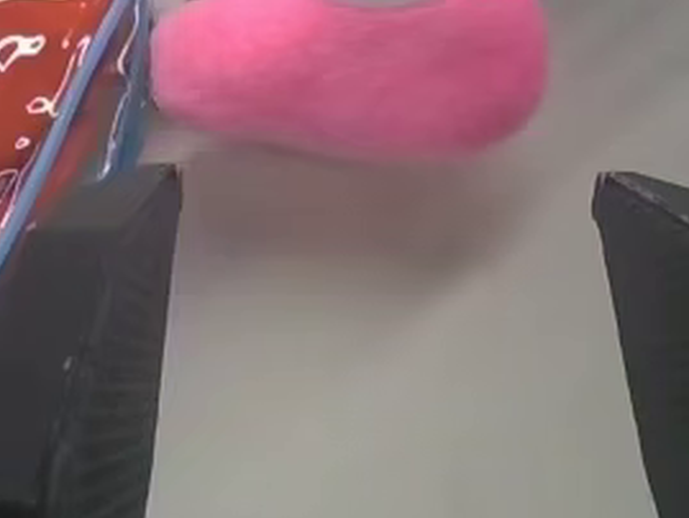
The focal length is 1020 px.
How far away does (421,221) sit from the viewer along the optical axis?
0.25 m

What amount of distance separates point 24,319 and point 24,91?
17.5cm

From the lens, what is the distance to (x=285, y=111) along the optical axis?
0.23 metres

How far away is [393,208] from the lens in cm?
25.4

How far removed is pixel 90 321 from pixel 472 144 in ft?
0.57

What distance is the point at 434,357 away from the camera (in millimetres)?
239

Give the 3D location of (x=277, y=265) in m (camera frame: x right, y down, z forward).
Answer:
(-0.016, 0.001, 0.246)

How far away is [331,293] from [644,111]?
0.330ft

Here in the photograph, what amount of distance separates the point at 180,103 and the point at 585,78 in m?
0.11

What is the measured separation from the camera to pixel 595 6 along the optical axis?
28.5 centimetres

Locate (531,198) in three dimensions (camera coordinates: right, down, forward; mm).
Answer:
(47, -16, 258)

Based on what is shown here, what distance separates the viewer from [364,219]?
9.91 inches

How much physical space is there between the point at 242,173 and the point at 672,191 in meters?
0.17

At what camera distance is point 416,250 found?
0.25 metres

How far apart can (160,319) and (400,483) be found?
14.6cm

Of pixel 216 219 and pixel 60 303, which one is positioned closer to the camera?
pixel 60 303

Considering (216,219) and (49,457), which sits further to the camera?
(216,219)

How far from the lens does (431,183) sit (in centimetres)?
25.7

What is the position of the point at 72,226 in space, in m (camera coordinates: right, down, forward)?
(-0.021, -0.003, 0.078)

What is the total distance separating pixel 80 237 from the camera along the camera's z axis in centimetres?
7.6
